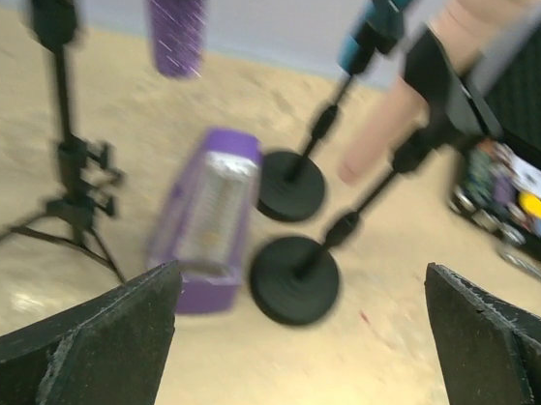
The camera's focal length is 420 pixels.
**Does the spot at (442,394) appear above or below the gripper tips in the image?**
The spot at (442,394) appears below the gripper tips in the image.

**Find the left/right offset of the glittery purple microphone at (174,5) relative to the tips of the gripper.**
Approximately 8.7 centimetres left.

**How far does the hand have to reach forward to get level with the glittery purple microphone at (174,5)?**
18.9 centimetres forward.

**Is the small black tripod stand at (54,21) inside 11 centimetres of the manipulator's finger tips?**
no

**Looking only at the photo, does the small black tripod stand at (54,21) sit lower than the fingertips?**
No.

